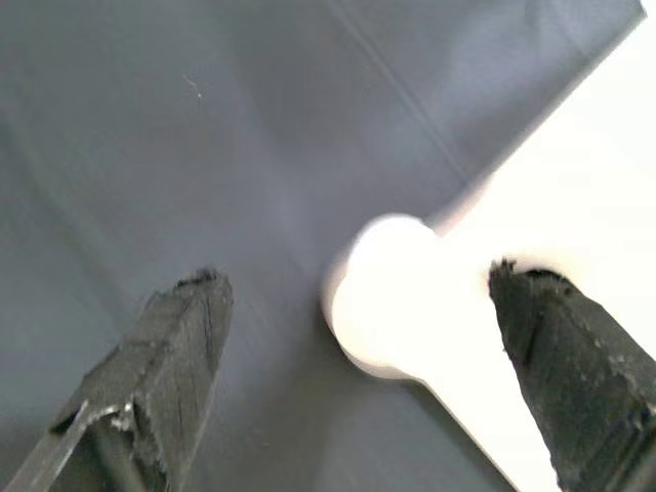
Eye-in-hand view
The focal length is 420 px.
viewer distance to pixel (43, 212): 149 mm
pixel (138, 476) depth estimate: 64 mm
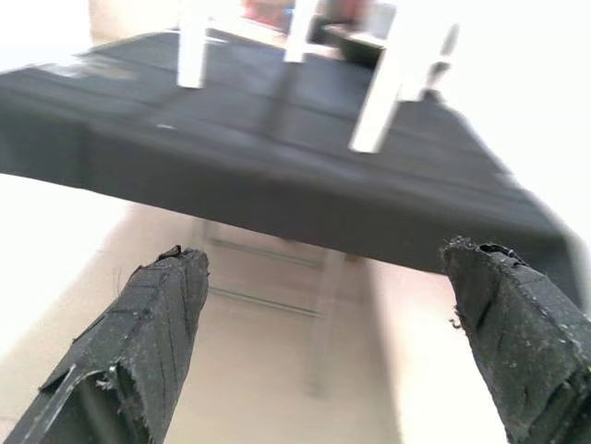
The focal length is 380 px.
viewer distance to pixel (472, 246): 94 mm
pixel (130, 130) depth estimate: 426 mm
